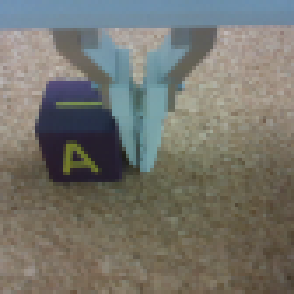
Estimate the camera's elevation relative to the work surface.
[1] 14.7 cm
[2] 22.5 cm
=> 1
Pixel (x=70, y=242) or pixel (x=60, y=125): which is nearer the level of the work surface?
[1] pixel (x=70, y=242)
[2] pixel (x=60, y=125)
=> 1
